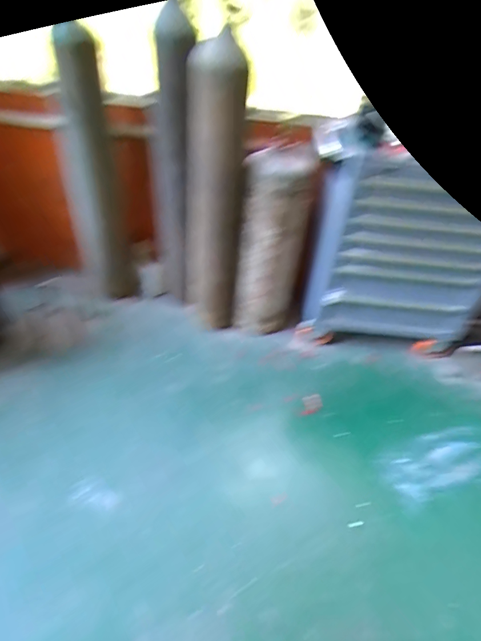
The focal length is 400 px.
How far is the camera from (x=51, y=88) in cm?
127.5

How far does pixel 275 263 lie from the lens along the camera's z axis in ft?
6.019

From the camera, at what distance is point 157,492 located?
1.483 metres

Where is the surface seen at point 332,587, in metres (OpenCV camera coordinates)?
(0.286, 0.834, 1.255)

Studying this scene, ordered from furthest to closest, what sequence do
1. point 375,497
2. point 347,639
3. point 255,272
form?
point 255,272
point 375,497
point 347,639

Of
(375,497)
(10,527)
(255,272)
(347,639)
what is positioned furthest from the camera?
(255,272)

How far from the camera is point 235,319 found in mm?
2044

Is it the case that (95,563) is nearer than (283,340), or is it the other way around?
(95,563)

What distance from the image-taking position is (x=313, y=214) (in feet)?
5.746

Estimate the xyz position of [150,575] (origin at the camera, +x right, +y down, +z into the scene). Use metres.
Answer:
(-0.281, 0.796, 1.257)

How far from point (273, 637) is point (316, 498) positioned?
452 mm

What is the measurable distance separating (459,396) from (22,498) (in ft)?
6.065

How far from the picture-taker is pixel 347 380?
1.877 meters

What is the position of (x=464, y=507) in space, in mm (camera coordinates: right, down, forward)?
(822, 687, 1477)

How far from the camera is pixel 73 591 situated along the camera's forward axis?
1.215 m

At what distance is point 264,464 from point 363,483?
386mm

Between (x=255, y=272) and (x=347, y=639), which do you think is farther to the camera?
(x=255, y=272)

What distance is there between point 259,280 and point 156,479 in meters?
0.966

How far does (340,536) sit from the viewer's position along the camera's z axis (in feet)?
4.533

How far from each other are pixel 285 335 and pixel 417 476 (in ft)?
2.756

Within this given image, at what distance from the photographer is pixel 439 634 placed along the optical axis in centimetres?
118.9

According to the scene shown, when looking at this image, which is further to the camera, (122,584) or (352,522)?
(352,522)

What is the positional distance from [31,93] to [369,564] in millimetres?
1858
